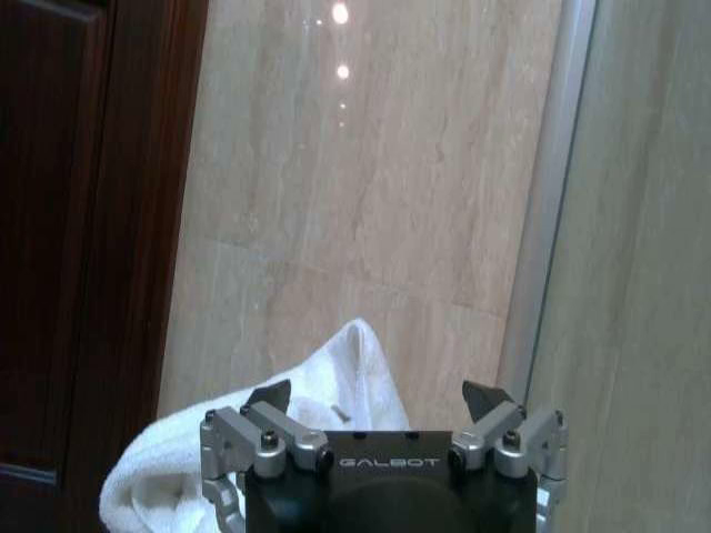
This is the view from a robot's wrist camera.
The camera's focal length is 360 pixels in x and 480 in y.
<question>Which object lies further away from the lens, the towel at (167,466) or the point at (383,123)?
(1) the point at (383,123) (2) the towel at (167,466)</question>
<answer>1</answer>
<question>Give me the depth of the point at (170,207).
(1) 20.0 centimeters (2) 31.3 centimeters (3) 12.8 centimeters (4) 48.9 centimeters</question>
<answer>4</answer>
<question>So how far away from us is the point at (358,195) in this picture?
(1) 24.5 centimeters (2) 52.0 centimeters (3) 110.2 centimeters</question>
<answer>2</answer>
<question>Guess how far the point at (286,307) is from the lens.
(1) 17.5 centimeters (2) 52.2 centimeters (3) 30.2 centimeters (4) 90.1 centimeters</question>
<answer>2</answer>
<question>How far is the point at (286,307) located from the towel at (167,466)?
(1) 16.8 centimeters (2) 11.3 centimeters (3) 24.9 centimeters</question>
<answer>3</answer>
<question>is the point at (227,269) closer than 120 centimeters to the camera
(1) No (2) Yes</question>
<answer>2</answer>
